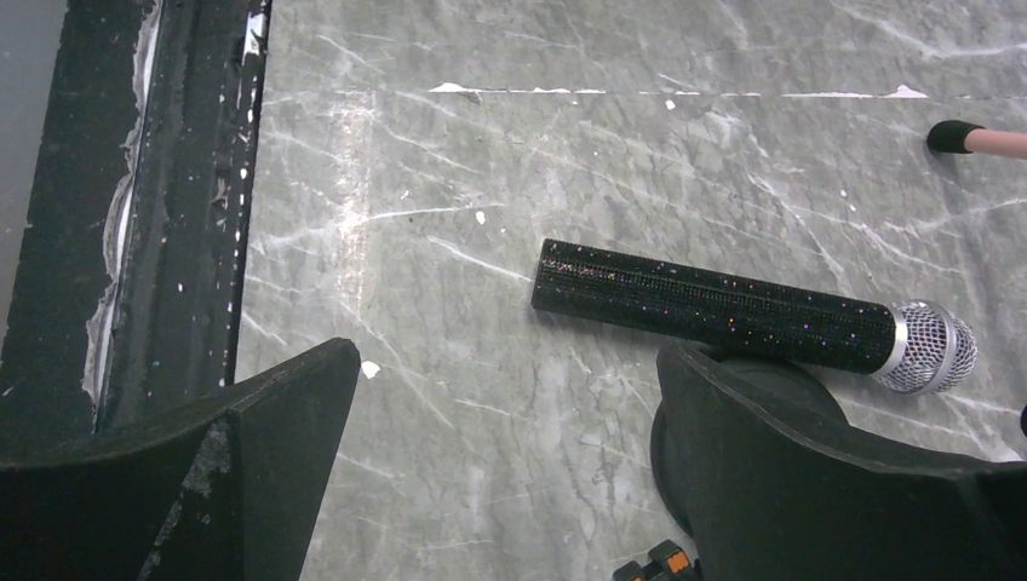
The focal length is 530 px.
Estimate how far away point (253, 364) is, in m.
0.28
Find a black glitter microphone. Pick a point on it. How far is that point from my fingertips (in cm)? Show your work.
Where the fingertips would meet: at (502, 354), depth ≈ 14.9 cm
Black glitter microphone: at (904, 344), depth ≈ 26.3 cm
Ahead = object depth − fingertip depth = 26.3 − 14.9 = 11.4 cm
Right of the fingertips ≈ 19.8 cm
Down from the fingertips ≈ 1.0 cm
Distance = √(ahead² + right² + down²) = √(11.4² + 19.8² + 1.0²) = 22.9 cm
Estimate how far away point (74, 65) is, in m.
0.31
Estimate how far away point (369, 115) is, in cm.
32.2
